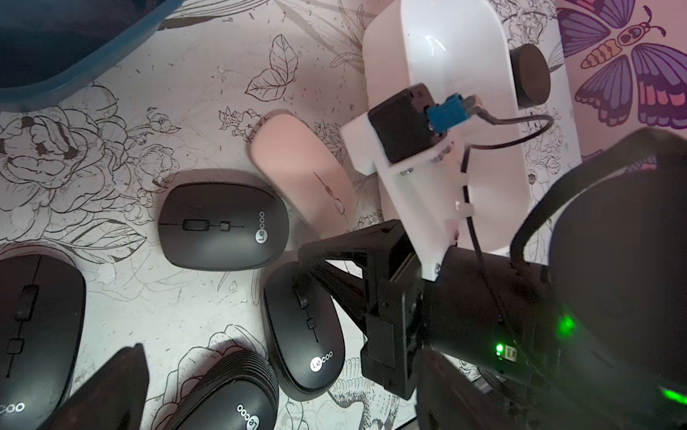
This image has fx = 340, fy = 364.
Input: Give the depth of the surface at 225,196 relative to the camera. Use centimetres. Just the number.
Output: 22.6
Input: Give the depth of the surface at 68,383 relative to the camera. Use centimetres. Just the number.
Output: 17.0
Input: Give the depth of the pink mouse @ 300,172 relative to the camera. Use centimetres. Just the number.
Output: 28.6
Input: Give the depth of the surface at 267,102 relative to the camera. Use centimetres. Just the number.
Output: 27.7
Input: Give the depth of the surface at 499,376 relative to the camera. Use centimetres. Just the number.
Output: 19.4
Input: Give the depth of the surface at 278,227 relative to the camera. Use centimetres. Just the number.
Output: 24.7
